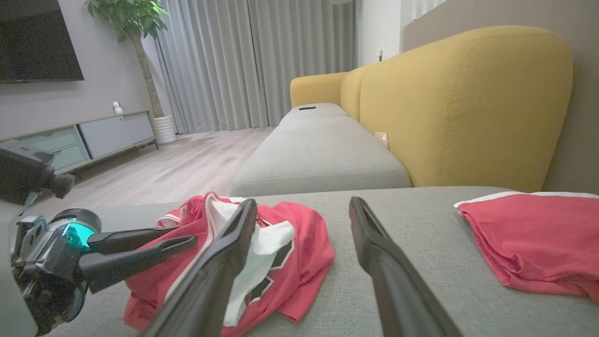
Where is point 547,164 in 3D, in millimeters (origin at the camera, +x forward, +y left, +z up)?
(555, -628, 58)

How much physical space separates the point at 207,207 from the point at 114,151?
2809 mm

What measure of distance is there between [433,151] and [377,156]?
0.175 m

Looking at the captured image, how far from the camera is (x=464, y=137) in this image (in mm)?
543

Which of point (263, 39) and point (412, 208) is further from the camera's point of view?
point (263, 39)

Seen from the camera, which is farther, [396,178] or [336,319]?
[396,178]

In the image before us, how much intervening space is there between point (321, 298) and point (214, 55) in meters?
4.147

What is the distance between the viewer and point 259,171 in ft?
2.387

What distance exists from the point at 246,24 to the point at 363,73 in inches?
106.22

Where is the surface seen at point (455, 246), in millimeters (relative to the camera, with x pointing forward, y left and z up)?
(287, -197, -75)

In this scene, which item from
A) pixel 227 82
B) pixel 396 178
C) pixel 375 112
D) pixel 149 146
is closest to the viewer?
pixel 396 178

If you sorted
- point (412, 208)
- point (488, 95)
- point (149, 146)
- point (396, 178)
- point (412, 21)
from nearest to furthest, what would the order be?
point (412, 208) → point (488, 95) → point (396, 178) → point (412, 21) → point (149, 146)

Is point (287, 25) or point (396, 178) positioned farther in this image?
point (287, 25)

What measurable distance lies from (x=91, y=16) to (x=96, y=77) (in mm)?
688

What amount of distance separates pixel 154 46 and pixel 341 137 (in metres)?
3.984

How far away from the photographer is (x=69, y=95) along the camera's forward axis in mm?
2221

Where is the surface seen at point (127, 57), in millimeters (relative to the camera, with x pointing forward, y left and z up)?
(2966, 2285, 1715)

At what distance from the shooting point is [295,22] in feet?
10.848

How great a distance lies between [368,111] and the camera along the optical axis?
132.1 centimetres

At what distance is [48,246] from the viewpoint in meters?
0.163

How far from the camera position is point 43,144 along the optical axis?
1665 mm

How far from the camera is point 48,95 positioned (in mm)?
2014

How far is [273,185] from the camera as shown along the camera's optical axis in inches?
27.14
